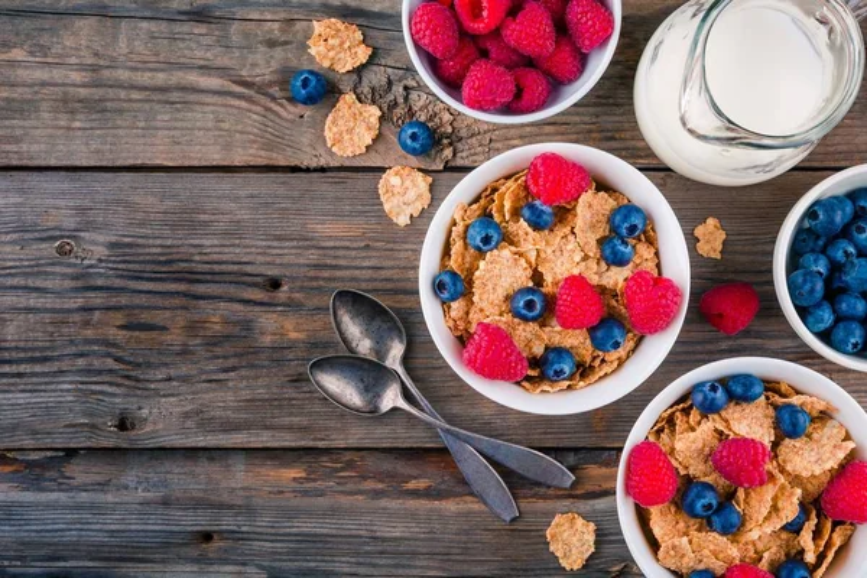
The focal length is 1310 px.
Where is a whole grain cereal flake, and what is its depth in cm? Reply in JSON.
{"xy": [338, 45], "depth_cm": 63.6}
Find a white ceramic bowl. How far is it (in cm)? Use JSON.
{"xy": [668, 262], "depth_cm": 59.7}
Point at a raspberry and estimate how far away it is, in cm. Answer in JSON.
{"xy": [494, 354], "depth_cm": 57.6}
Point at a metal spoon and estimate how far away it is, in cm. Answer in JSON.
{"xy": [389, 393], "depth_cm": 63.4}
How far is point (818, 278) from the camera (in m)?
0.593
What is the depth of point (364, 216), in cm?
64.3
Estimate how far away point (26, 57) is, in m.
0.648
